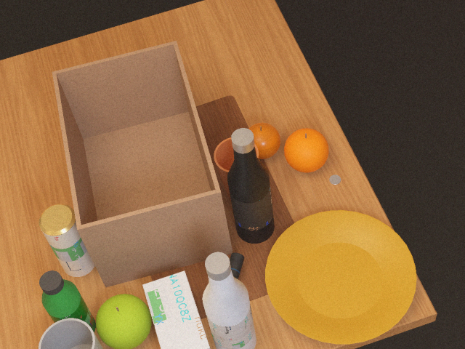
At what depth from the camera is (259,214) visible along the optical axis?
1174 millimetres

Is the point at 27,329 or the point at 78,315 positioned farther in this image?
the point at 27,329

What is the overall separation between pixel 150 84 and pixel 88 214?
0.848ft

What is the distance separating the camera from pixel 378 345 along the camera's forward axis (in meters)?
1.972

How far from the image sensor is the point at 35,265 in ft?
4.117

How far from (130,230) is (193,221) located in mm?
90

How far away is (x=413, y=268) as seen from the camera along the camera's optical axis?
116.3cm

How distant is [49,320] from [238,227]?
0.314 metres

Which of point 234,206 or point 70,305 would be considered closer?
point 70,305

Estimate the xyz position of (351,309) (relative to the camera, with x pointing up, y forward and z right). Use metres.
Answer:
(-0.194, 1.156, 0.171)

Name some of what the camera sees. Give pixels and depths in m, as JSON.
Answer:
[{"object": "plate", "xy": [341, 277], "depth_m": 1.186}]

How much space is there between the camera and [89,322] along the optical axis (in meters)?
1.153

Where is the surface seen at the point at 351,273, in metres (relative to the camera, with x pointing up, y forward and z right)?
(-0.147, 1.188, 0.176)

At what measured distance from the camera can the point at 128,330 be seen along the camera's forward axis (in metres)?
1.108

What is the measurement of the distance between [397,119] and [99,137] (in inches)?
47.84

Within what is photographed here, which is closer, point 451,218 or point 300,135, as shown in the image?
point 300,135

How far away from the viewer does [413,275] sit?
3.795 feet

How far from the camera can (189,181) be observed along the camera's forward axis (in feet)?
4.308
